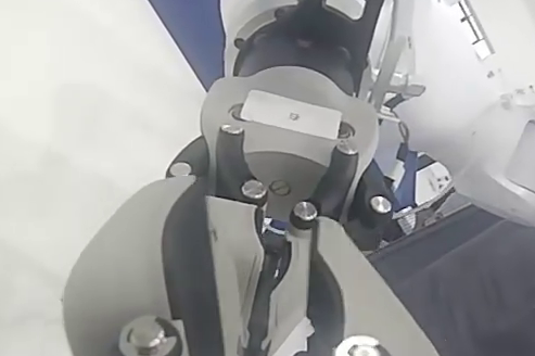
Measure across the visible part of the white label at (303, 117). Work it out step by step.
True size ≈ 3.9 cm
Edges: (244, 104), (338, 125)
Size in pixels = √((338 - 244)² + (125 - 104)²) = 96 px
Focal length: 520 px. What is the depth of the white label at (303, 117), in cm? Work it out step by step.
Distance from the camera = focal length · true size / size in pixels = 520 · 3.9 / 96 = 21.1 cm
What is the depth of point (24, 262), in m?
0.33
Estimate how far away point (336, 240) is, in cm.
12.5
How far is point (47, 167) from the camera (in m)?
0.39
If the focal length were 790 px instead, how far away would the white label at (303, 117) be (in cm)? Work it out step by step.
Distance from the camera = focal length · true size / size in pixels = 790 · 3.9 / 96 = 32.1 cm
